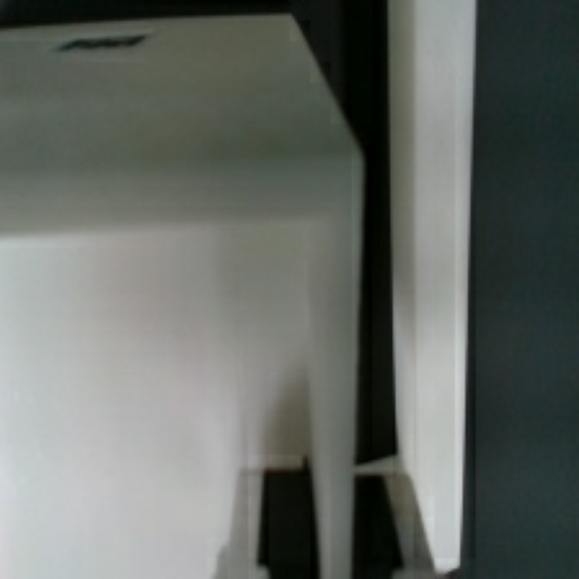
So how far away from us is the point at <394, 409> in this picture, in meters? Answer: 0.20 m
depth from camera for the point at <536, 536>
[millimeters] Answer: 224 mm
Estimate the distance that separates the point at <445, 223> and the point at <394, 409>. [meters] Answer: 0.06 m
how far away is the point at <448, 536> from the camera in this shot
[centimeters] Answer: 19 cm
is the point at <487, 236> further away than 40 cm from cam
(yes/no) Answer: No
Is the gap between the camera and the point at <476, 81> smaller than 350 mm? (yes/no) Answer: Yes
